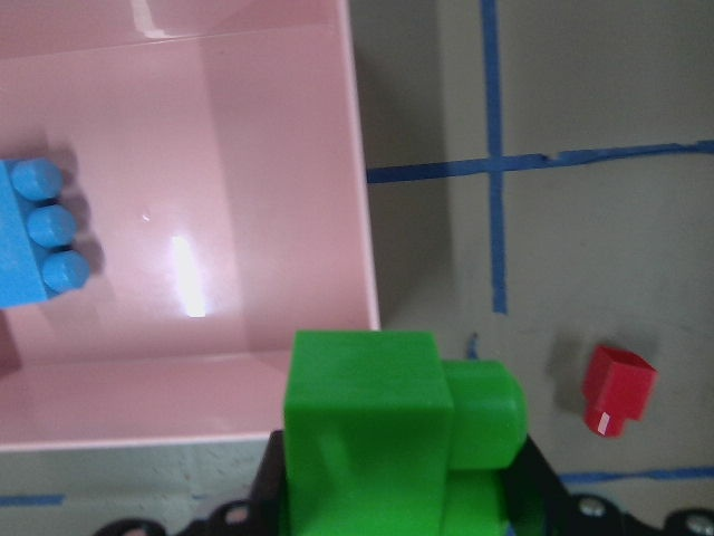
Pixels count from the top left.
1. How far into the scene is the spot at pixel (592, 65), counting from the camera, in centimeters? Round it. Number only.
33
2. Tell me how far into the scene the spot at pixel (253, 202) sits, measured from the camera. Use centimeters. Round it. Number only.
36
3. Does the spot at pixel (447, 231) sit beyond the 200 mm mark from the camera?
Yes
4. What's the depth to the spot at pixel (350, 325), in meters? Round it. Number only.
0.38
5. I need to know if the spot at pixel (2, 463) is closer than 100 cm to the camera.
Yes
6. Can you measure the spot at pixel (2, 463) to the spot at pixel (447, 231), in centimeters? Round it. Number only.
40
